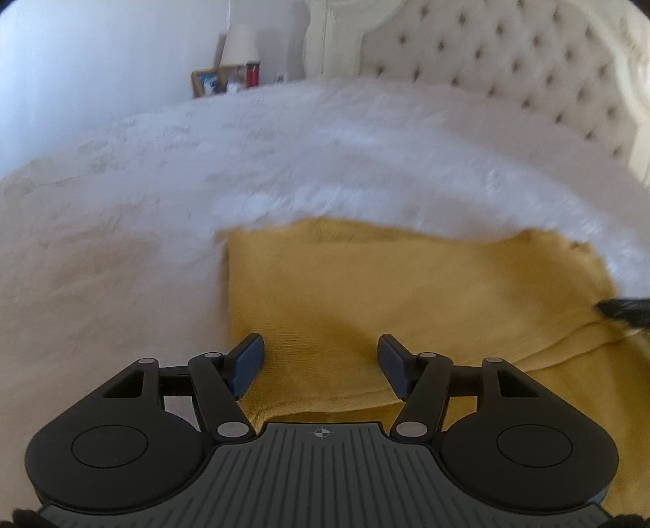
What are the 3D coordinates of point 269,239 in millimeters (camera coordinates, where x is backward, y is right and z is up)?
(-193, -34, 21)

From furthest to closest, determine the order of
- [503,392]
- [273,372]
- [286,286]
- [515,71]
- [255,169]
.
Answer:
1. [515,71]
2. [255,169]
3. [286,286]
4. [273,372]
5. [503,392]

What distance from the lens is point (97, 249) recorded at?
0.176 meters

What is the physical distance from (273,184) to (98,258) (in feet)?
0.543

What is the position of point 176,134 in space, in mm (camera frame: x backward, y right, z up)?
(-374, -216, 204)

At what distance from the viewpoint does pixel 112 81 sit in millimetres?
734

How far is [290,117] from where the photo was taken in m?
0.487

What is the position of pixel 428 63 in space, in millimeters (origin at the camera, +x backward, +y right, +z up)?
(-862, 398, 771)

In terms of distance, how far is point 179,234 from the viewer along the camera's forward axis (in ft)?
0.644

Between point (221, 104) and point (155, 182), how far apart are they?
371 millimetres

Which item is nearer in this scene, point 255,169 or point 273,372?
point 273,372

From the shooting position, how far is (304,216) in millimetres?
227

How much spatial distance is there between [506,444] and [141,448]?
0.262 feet

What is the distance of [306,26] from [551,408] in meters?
1.460

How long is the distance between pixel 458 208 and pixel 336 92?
0.669m

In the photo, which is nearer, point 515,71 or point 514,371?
point 514,371

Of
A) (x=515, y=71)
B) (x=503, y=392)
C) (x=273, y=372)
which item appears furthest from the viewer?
(x=515, y=71)

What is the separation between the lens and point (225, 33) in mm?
1072

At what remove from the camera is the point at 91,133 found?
35.8cm

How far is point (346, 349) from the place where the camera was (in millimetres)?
133

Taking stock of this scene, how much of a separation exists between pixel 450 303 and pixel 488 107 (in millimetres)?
871

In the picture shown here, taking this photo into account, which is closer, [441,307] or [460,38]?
[441,307]

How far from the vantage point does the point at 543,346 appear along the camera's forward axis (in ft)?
0.469
